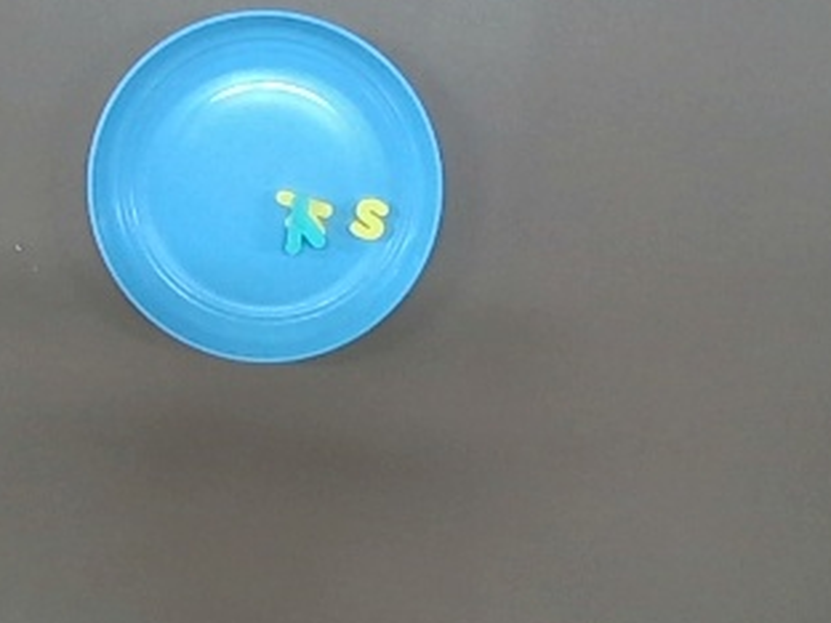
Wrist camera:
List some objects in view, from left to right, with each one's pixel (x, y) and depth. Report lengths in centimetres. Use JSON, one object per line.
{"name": "blue plate", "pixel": [265, 185], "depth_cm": 59.5}
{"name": "small yellow letter", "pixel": [368, 224], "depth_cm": 59.5}

